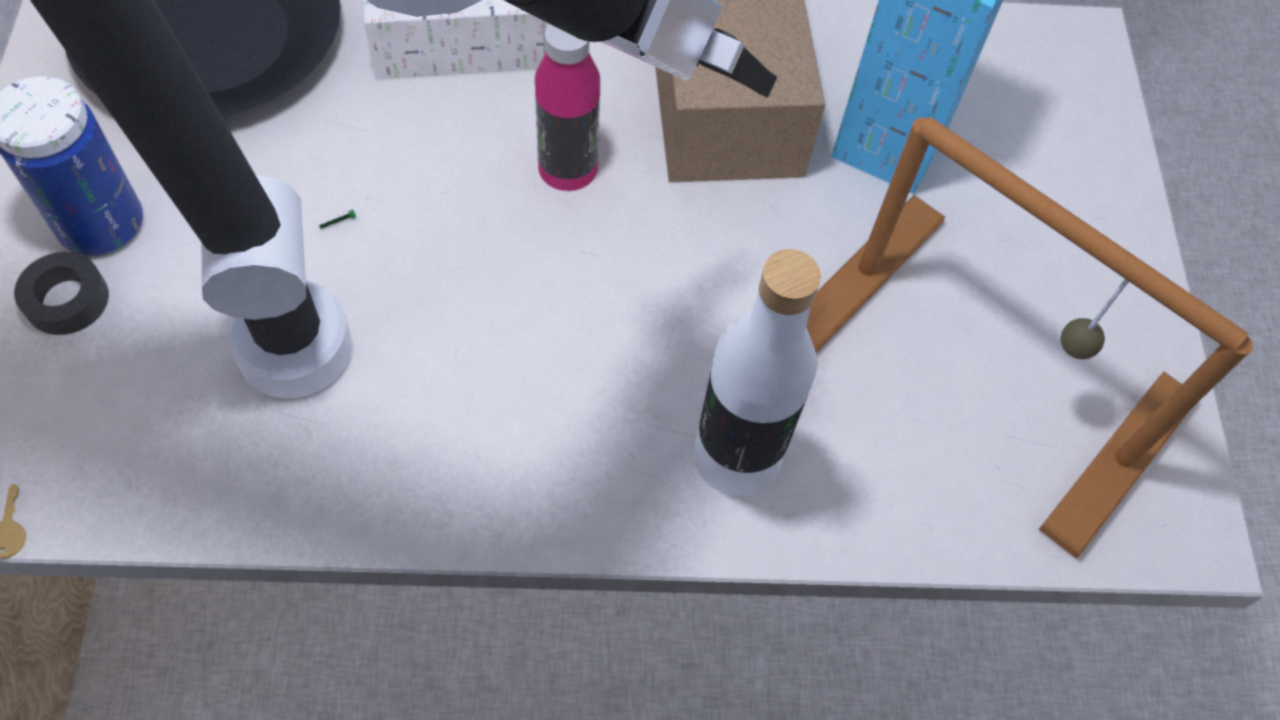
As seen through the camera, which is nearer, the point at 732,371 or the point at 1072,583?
the point at 732,371

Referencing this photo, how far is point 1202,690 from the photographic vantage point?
61.22 inches

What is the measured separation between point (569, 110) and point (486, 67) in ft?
0.525

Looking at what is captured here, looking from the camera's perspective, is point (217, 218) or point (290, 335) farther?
point (290, 335)

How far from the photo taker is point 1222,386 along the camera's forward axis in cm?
177.2

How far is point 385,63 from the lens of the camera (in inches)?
37.19

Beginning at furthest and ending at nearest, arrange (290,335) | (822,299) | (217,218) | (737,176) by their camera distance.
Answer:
(737,176) > (822,299) > (290,335) > (217,218)

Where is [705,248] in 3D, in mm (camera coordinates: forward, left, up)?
(899, -49, 84)

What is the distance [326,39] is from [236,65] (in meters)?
0.076

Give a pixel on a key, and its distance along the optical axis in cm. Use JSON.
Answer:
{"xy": [11, 528], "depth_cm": 76.6}

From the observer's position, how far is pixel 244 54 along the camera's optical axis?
0.961 metres

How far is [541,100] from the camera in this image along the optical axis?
0.839m

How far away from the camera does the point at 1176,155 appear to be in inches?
77.82

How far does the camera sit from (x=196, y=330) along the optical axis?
2.772 feet

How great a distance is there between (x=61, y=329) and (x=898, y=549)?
59.1cm

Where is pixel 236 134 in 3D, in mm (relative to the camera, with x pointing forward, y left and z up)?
(928, 312, 174)

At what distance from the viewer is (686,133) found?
875mm

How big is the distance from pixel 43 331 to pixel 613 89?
46.0 centimetres
